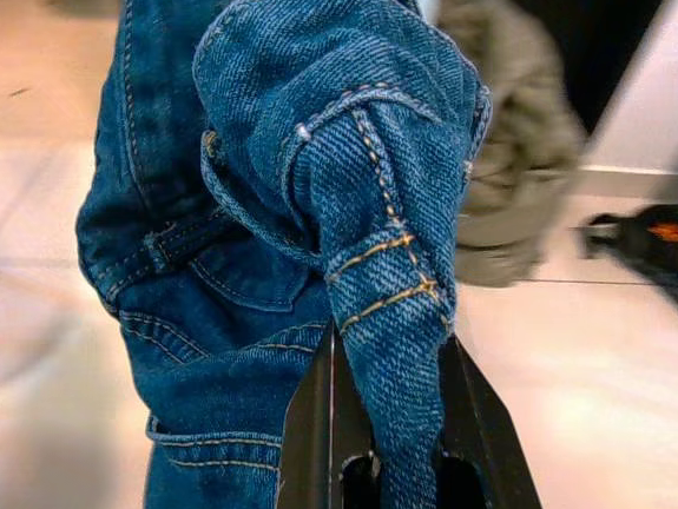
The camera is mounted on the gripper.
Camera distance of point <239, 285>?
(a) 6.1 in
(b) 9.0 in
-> a
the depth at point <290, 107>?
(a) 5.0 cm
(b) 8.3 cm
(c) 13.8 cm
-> b
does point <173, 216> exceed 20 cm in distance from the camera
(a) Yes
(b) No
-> b
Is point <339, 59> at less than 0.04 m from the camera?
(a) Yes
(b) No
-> b
